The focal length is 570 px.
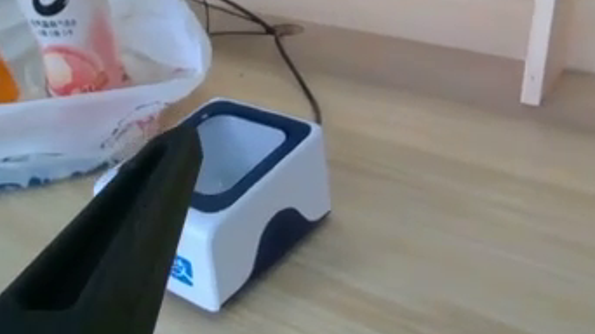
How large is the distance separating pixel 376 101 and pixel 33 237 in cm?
29.0

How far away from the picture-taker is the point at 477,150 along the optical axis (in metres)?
0.434

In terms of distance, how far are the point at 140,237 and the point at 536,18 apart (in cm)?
44.4

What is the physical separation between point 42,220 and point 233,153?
15.6 centimetres

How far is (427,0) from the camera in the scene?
60.4 cm

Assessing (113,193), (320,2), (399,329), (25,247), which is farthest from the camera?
(320,2)

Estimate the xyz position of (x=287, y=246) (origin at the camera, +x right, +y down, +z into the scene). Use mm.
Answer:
(-5, 48, 346)

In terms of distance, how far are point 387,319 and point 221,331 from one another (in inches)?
3.44

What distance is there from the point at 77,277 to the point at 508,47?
22.24 inches

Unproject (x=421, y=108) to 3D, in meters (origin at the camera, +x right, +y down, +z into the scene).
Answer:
(0.111, -0.052, 0.499)

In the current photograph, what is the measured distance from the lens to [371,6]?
0.654 m

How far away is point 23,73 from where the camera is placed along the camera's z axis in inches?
21.95

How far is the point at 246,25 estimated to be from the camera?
0.724 m

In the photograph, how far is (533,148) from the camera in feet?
1.401

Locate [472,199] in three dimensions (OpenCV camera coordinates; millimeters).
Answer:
(120, 23, 381)

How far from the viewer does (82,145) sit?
17.43 inches

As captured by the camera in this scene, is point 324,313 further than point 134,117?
No

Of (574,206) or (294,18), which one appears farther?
(294,18)

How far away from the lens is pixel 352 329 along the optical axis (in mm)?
300

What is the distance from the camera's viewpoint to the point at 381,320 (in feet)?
0.989

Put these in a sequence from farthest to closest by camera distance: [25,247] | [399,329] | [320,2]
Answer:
[320,2] > [25,247] > [399,329]

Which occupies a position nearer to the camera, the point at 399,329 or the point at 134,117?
the point at 399,329

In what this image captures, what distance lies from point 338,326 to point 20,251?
0.697 ft
